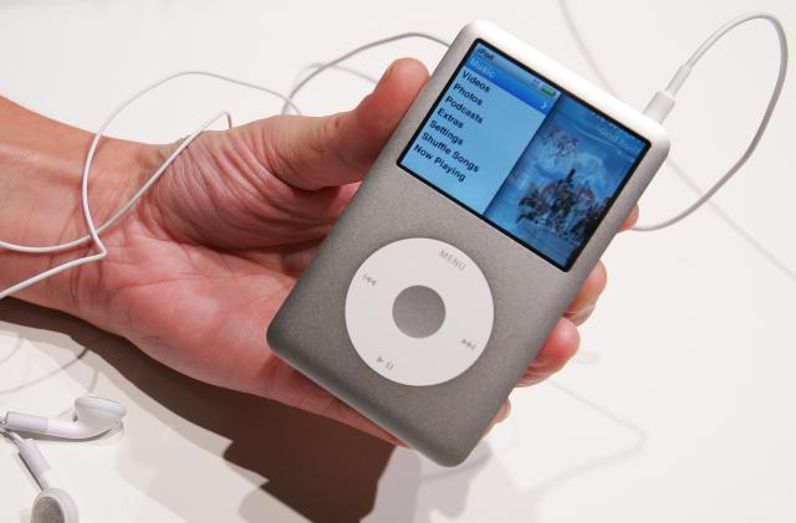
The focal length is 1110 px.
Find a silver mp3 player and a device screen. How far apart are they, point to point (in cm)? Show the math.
Silver mp3 player: pixel (467, 242), depth ≈ 28.3 cm
Device screen: pixel (522, 154), depth ≈ 28.5 cm
Gap in the image plane ≈ 2.7 cm
Depth gap = 28.5 - 28.3 = 0.2 cm
Straight-line distance = √(gap in the image plane² + depth gap²) = √(2.7² + 0.2²) = 2.7 cm
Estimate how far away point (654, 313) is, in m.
0.346
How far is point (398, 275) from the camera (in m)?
0.282
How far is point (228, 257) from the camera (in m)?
0.337
